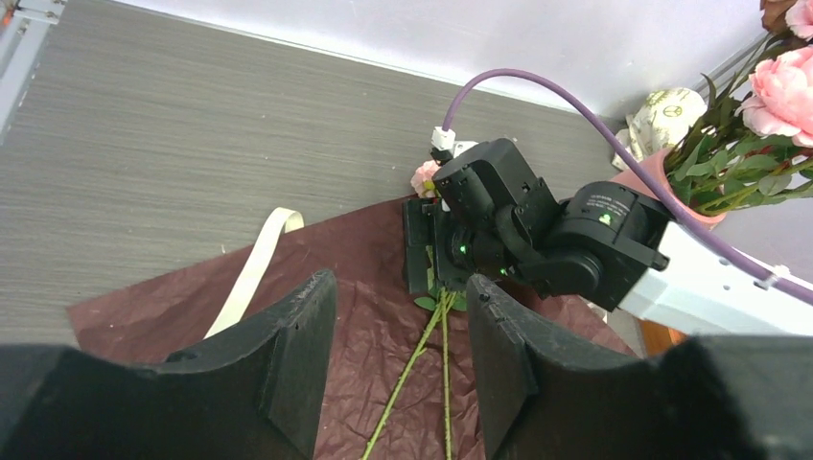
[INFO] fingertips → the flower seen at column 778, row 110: 32.3 cm
